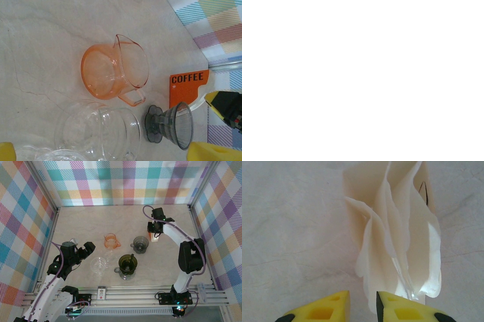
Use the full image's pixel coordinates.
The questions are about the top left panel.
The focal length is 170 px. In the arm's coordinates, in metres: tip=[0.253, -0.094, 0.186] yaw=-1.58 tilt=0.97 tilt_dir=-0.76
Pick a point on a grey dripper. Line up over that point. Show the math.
Grey dripper: pixel (172, 125)
Where the gripper would land: (4, 134)
Error right in the picture ≈ 0.288 m
Error up in the picture ≈ 0.004 m
Picture right, in the arm's axes = (cos(yaw), sin(yaw)) = (cos(-1.58), sin(-1.58)) = (-0.009, -1.000)
Picture up, in the arm's axes = (-sin(yaw), cos(yaw)) = (1.000, -0.009)
Move = error right * picture right + error up * picture up = 0.288 * (-0.009, -1.000) + 0.004 * (1.000, -0.009) = (0.001, -0.288) m
Target = tip + move = (0.253, -0.094) + (0.001, -0.288) = (0.254, -0.382) m
Distance to move = sqrt(0.001^2 + (-0.288)^2) = 0.288 m
Lined up already (within 0.02 m)? 0.288 >= 0.02, so no
